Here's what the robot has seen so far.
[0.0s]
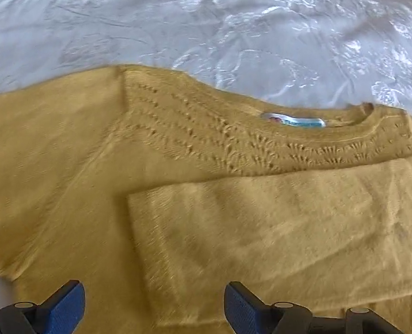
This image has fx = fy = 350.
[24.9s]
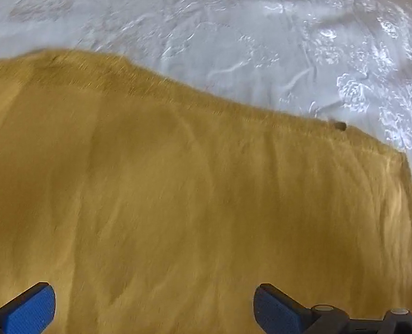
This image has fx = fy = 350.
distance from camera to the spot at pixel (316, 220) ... 10.1 in
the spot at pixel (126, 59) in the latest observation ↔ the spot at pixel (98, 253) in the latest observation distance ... 6.0 in
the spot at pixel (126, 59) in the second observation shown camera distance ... 10.2 in
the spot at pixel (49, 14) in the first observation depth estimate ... 12.4 in
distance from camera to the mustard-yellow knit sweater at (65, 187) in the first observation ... 8.1 in
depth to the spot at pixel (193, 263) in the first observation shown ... 7.9 in
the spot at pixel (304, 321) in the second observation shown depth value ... 3.9 in
